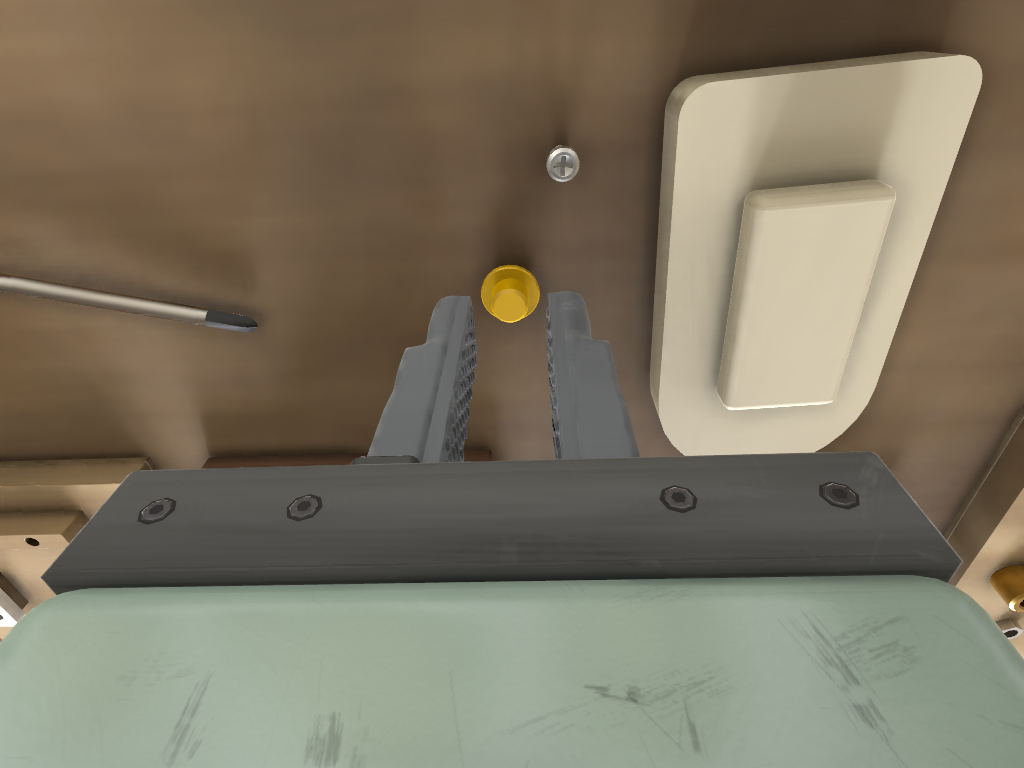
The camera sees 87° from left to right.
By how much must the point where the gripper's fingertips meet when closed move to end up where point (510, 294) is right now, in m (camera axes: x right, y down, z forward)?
(0.000, -0.010, 0.005)

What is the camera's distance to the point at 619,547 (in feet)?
0.213

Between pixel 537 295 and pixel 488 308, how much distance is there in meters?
0.017

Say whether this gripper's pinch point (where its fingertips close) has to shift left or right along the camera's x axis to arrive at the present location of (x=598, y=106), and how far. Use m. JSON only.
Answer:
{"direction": "right", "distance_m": 0.025}

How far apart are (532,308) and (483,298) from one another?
0.017 meters

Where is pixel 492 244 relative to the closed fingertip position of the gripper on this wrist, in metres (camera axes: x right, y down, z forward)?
(-0.006, -0.028, 0.014)

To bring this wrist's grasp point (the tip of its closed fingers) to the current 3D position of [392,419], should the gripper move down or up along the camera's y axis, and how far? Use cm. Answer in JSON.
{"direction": "down", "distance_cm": 2.6}

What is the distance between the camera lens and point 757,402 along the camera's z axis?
17.5 centimetres

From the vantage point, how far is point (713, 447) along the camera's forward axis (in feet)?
0.662

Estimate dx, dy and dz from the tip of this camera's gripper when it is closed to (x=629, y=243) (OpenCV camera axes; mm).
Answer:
(39, -28, 13)

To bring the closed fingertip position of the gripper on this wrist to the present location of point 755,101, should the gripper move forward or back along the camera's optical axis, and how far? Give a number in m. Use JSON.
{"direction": "back", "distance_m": 0.027}

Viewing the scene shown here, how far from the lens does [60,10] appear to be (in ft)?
0.466

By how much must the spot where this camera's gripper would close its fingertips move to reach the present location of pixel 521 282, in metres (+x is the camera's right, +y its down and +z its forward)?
(0.003, -0.015, 0.012)

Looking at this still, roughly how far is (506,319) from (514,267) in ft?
0.056

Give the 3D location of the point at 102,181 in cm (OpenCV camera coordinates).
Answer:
(-12.8, -6.3, 16.7)

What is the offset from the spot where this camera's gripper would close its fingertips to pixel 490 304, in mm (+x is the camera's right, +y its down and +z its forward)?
(-7, -8, 18)

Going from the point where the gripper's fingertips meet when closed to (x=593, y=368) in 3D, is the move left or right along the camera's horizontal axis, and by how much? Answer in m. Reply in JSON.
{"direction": "right", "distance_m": 0.019}

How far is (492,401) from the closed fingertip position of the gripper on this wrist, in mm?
57

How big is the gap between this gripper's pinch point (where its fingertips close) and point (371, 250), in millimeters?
56

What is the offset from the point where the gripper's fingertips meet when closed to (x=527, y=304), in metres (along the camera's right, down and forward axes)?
(0.005, -0.007, 0.008)
